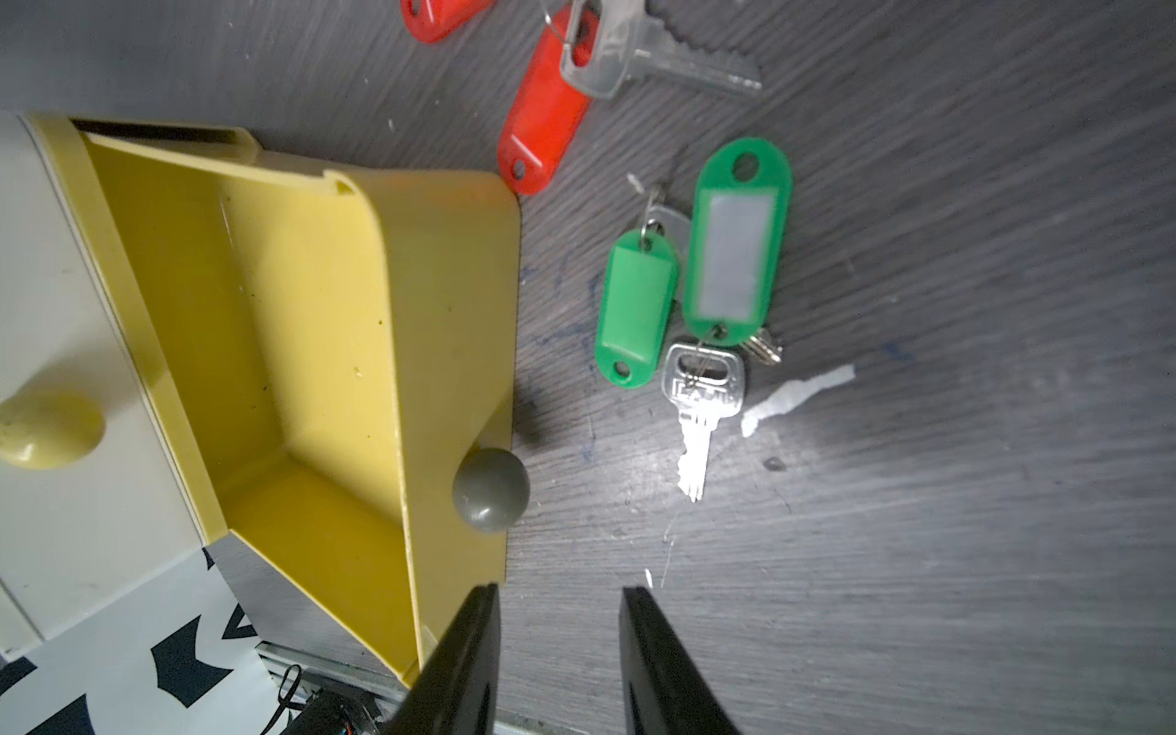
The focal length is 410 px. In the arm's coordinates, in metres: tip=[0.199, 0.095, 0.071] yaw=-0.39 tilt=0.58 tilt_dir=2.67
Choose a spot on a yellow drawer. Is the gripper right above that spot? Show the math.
Yellow drawer: at (304, 356)
Where the gripper would land: (672, 459)
Offset right in the picture: about -0.224 m
Offset up in the picture: about -0.009 m (as if seen from straight overhead; perspective puts the point's pixel above the landing spot)
Picture right, in the arm's axes = (cos(yaw), sin(yaw)) = (cos(-0.39), sin(-0.39)) = (0.925, -0.380)
Picture up, in the arm's axes = (-sin(yaw), cos(yaw)) = (0.380, 0.925)
Move = offset right * picture right + offset up * picture up = -0.224 * (0.925, -0.380) + (-0.009) * (0.380, 0.925) = (-0.211, 0.077) m
Target = tip + move = (0.199, 0.095) + (-0.211, 0.077) = (-0.012, 0.172) m
Length of the move = sqrt((-0.211)^2 + 0.077^2) = 0.225 m
Lined up (within 0.02 m)? 0.225 >= 0.02, so no
